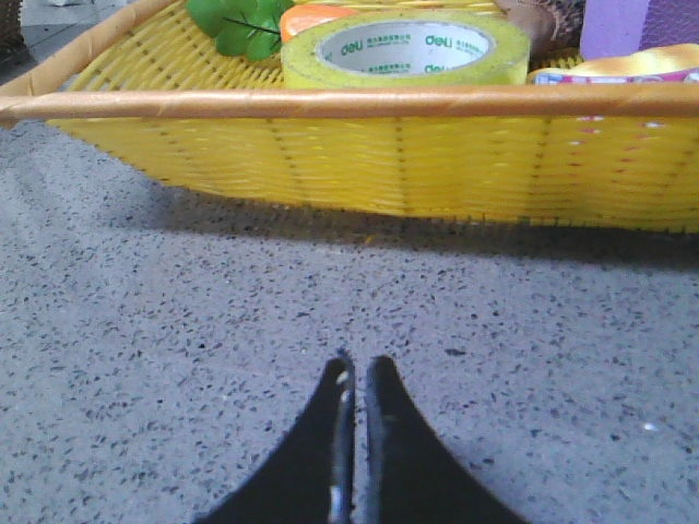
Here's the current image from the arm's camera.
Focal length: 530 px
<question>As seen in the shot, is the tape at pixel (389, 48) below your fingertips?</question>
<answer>no</answer>
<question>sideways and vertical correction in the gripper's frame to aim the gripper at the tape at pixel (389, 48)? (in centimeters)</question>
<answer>right 2.2cm, then up 7.1cm</answer>
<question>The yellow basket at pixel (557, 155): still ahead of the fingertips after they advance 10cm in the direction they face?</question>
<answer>no</answer>
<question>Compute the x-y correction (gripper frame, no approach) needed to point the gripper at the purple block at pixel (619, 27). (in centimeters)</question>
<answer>right 14.7cm, then up 8.1cm</answer>
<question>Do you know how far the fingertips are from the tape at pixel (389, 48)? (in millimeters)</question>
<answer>about 222mm</answer>
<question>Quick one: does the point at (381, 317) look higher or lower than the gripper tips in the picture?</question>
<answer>higher</answer>
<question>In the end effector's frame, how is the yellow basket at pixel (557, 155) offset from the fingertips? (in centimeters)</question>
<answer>right 6.8cm, then up 3.8cm, then forward 7.7cm</answer>
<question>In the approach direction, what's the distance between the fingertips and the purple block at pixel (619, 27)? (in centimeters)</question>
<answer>about 21.6cm</answer>
